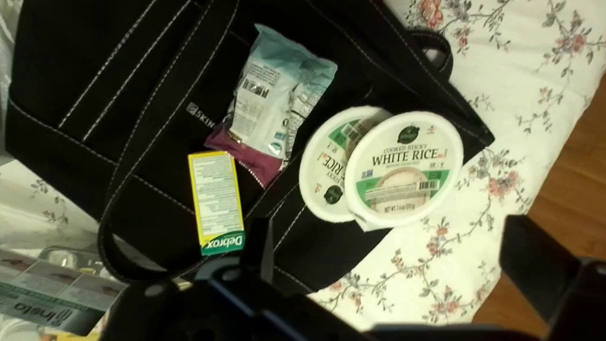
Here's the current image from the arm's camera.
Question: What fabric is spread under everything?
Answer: White floral fabric

Question: Camera-to-yellow-and-green Debrox box at [216, 199] range, in cm? Number only.
Answer: 44

Question: If I drew a straight line from the crinkled pouch at [270, 96] to the black bag at [218, 76], how long would it be, in cm? Number only.
Answer: 9

Question: What's the distance to the flowered sheet at [540, 71] from the camera position, in cm? Number only.
Answer: 48

Question: Check whether the distance from the camera to the black bag at [218, 76] is below 100 centimeters. Write 1 for yes and 0 for no.
Answer: 1

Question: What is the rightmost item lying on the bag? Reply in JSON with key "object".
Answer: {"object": "white rice bowl"}

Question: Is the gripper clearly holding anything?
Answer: No, nothing clearly held

